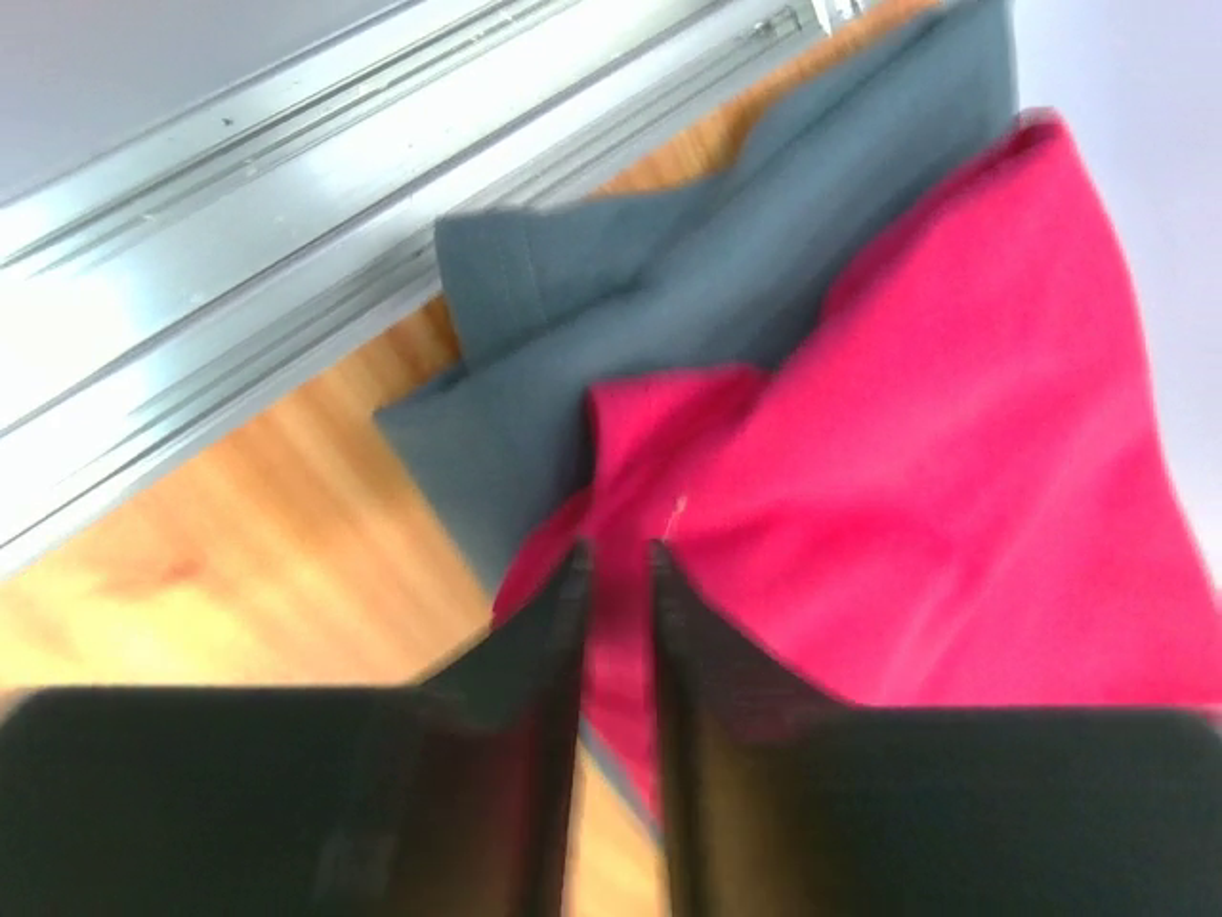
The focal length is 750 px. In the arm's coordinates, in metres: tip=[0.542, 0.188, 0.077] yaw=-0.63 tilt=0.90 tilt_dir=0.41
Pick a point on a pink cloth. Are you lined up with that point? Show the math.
Pink cloth: pixel (930, 511)
Where the gripper would land if it went straight down: (612, 564)
Gap right in the image ~ 0.097 m
Gap up in the image ~ 0.003 m
Image right, in the arm's axes = (cos(yaw), sin(yaw)) = (cos(-0.63), sin(-0.63)) = (0.808, -0.589)
Image up, in the arm's axes = (-sin(yaw), cos(yaw)) = (0.589, 0.808)
Move = gap right * image right + gap up * image up = 0.097 * (0.808, -0.589) + 0.003 * (0.589, 0.808) = (0.080, -0.055) m
Target = tip + move = (0.542, 0.188) + (0.080, -0.055) = (0.622, 0.133) m
Distance to move = sqrt(0.080**2 + (-0.055)**2) = 0.097 m
Lined up (within 0.02 m)? 0.097 >= 0.02, so no
